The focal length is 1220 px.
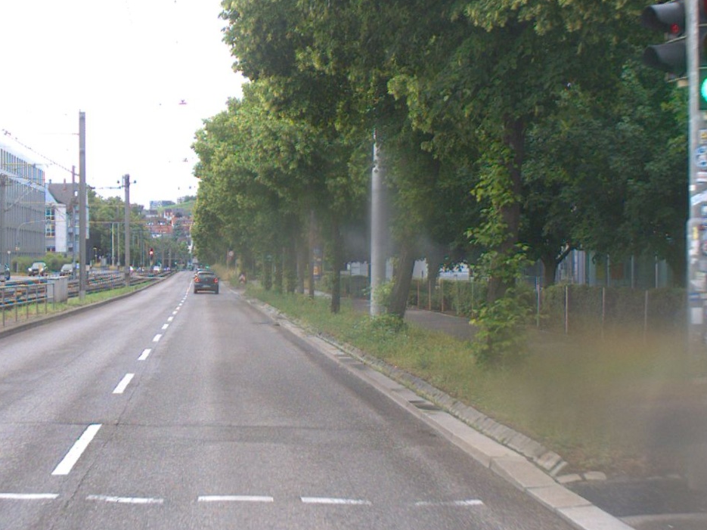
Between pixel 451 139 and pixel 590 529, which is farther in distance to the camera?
pixel 451 139

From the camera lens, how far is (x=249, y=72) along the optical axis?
17624 mm

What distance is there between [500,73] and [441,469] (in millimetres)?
7475

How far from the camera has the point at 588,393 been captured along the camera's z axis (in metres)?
13.7

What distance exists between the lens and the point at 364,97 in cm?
2928

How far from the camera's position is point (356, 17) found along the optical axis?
19707mm

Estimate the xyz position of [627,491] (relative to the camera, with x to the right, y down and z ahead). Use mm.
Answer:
(1831, 1453, 8434)

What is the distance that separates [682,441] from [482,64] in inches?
286

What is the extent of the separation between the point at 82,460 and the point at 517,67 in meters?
8.53

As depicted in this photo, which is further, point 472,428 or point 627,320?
point 627,320

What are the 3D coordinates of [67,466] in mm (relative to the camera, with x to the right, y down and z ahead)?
(-2198, 1478, 9257)

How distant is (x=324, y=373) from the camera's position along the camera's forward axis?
61.2ft

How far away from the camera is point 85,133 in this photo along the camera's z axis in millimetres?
52443

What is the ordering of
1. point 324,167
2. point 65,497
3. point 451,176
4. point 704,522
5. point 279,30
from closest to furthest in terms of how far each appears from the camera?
point 704,522
point 65,497
point 279,30
point 451,176
point 324,167

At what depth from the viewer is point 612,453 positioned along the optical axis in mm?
9400

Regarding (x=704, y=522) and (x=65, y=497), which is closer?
(x=704, y=522)

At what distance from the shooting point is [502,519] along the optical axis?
7746 millimetres

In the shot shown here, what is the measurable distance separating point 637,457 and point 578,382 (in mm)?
6539

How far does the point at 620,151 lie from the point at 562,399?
13.3m

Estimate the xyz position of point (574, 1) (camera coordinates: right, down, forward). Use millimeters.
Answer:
(2139, -2458, 12167)

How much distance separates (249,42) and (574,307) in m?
14.6

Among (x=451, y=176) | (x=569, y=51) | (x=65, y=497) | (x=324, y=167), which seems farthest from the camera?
(x=324, y=167)

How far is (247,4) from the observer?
671 inches
